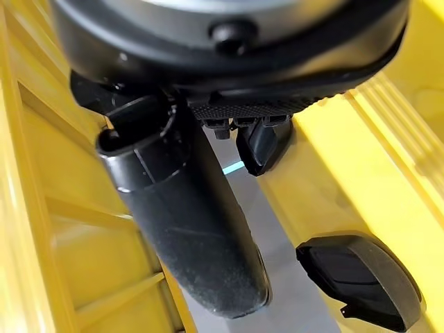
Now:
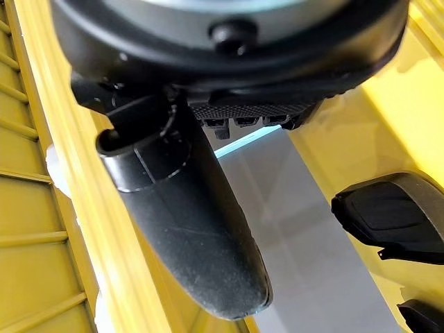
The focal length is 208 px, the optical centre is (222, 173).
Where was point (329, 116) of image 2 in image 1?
[291, 169]
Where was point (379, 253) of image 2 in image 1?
[342, 310]
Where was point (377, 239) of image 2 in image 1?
[340, 292]
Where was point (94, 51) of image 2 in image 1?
on the gripper
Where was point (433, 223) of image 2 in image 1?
[387, 291]
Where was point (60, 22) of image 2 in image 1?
on the gripper
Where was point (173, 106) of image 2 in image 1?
on the gripper
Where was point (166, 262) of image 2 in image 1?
on the gripper
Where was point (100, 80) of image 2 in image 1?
on the gripper
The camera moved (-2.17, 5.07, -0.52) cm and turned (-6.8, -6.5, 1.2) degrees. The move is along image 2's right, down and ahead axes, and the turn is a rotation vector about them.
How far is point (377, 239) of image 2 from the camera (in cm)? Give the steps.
In image 1: (340, 292)
Lens distortion: small
Corrected for the turn = (340, 292) rotated by (6.8, 6.5, -1.2) degrees = (367, 266)
Parallax in y = 266 - 239 = 27 px
Pixels from centre = 266 - 173 = 93 px
Depth = (focal length * move down - pixels from centre * move ahead) / parallax = (208 * 5.07 - 93 * (-0.52)) / 27 = (1054.56 - (-48.36)) / 27 = 1102.92 / 27 = 40.8 cm
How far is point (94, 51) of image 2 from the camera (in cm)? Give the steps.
In image 1: it moves with the camera, so can't triangulate
Depth ≈ 4.6 cm
